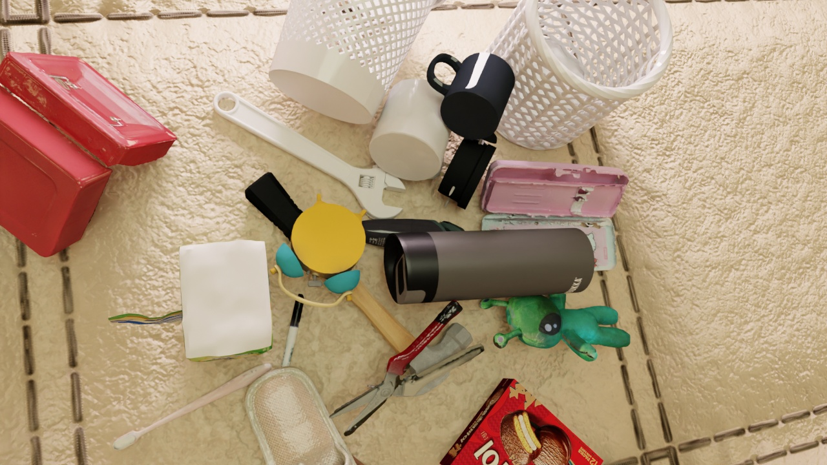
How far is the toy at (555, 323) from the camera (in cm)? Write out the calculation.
Edge pixels: (482, 308), (623, 330)
Real span parallel to the image plane ≈ 18.3 cm
Apparent span = √((623 - 482)² + (330 - 308)²) = 143 px
Focal length ≈ 590 px
Depth = focal length · real span / apparent span = 590 · 18.3 / 143 = 75.5 cm
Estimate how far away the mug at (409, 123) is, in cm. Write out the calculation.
Edge pixels: (411, 78), (411, 181)
Real span parallel to the image plane ≈ 13.1 cm
Apparent span = 181 - 78 = 103 px
Depth = focal length · real span / apparent span = 590 · 13.1 / 103 = 75.0 cm
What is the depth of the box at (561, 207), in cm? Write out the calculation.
Edge pixels: (480, 199), (621, 199)
Real span parallel to the image plane ≈ 19.0 cm
Apparent span = 621 - 480 = 141 px
Depth = focal length · real span / apparent span = 590 · 19.0 / 141 = 79.5 cm
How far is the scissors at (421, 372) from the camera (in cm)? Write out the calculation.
Edge pixels: (346, 436), (463, 327)
Real span parallel to the image plane ≈ 18.3 cm
Apparent span = √((463 - 346)² + (436 - 327)²) = 160 px
Depth = focal length · real span / apparent span = 590 · 18.3 / 160 = 67.5 cm
